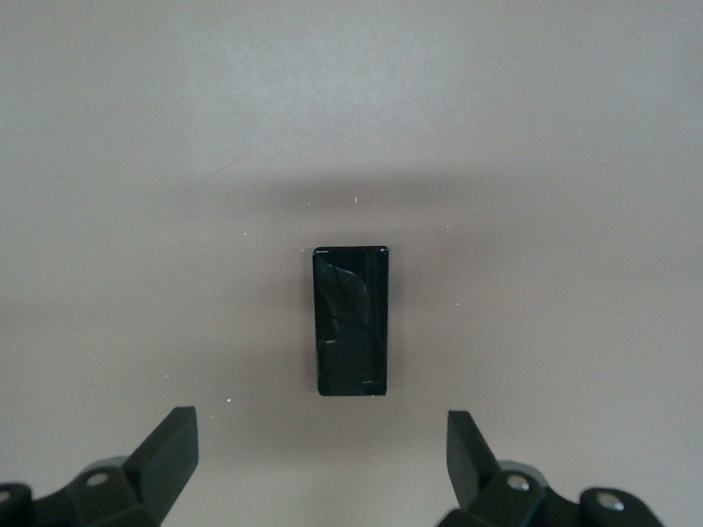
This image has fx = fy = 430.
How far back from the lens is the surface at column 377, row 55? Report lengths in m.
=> roughly 0.354 m
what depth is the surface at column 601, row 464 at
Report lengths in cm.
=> roughly 49.4 cm
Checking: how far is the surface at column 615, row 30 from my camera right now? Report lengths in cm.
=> roughly 35.4 cm
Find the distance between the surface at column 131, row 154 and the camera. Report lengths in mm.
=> roughly 372 mm
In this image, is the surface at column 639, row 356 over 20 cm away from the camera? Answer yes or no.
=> yes
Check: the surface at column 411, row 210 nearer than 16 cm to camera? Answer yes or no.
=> no
